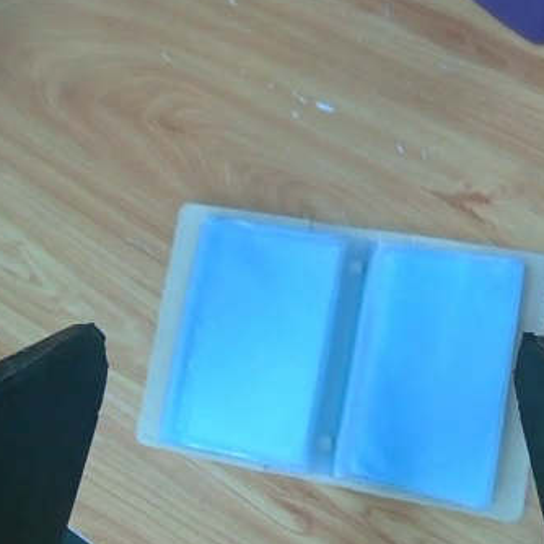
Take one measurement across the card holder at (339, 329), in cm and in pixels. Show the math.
Physical span ≈ 10.2 cm
Edges: (328, 482), (371, 232)
Span in pixels = √((371 − 328)² + (482 − 232)²) = 254 px
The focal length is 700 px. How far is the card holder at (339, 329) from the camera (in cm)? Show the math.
Depth = focal length × physical span / span in pixels = 700 × 10.2 / 254 = 28.1 cm
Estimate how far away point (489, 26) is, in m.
0.301
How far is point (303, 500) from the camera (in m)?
0.281
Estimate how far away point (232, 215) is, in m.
0.300
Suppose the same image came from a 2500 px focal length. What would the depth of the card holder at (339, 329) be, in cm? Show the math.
Depth = focal length × physical span / span in pixels = 2500 × 10.2 / 254 = 100.4 cm
